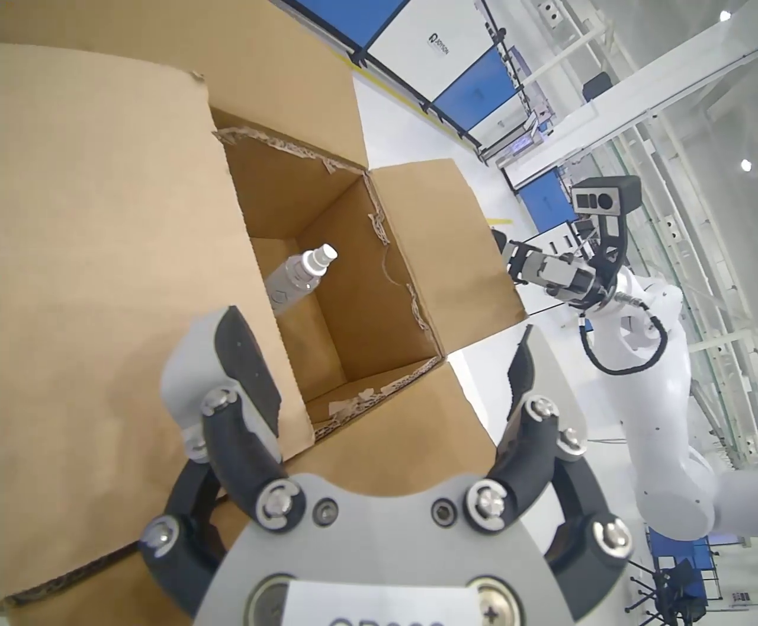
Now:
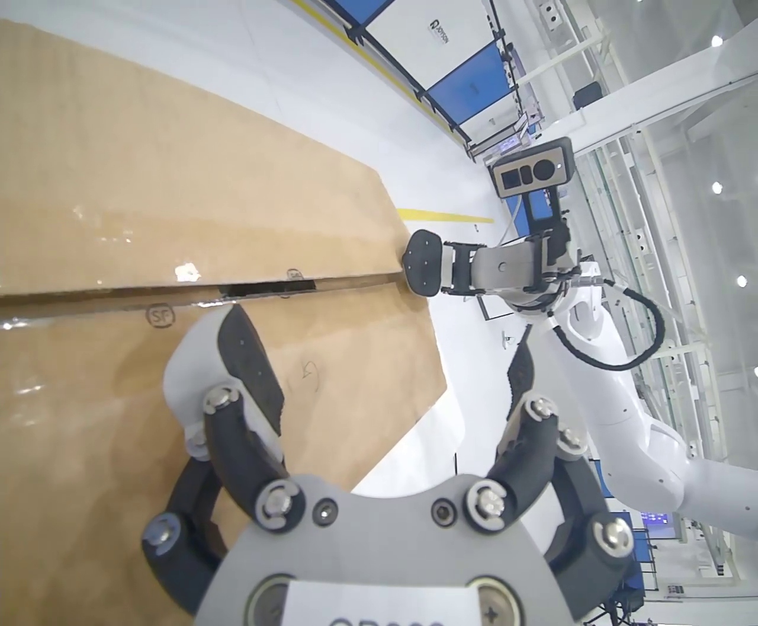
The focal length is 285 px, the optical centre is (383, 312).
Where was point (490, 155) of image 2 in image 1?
[502, 157]
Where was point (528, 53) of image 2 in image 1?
[531, 53]
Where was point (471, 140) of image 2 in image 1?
[481, 144]
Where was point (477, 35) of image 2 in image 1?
[476, 43]
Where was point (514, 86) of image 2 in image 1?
[519, 87]
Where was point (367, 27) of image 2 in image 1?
[369, 50]
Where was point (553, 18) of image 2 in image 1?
[553, 15]
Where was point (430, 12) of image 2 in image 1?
[428, 27]
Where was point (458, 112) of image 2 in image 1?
[466, 119]
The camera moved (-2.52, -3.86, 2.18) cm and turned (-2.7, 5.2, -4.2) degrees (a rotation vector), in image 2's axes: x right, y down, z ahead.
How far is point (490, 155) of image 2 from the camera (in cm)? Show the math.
Match in image 1: (502, 157)
Lens distortion: small
Without the rotation = (502, 157) rotated by (2.7, -5.2, 4.2) degrees = (487, 153)
Parallax in x = 487 - 490 = -3 px, too small to triangulate
Depth: about 522.2 cm
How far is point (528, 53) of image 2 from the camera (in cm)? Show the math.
Match in image 1: (531, 53)
Lens distortion: too large to triangulate
Depth: about 509.6 cm
